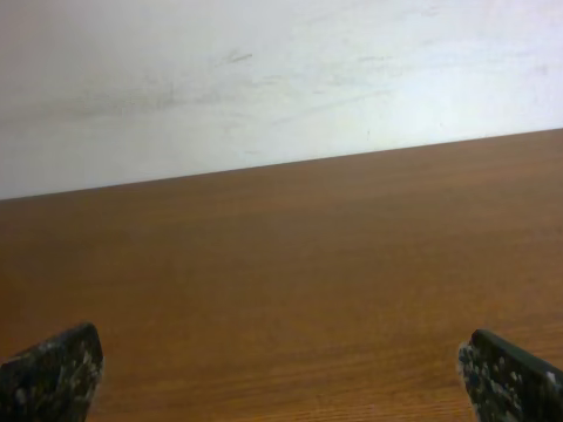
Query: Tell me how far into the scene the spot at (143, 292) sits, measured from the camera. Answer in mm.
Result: 390 mm.
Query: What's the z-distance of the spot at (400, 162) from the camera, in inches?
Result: 23 in.
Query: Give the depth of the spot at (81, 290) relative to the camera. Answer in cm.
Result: 41 cm.
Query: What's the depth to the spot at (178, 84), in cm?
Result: 56 cm.
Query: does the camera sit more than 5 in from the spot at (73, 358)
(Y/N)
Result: N.
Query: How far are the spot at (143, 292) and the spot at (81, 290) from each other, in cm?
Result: 7 cm.
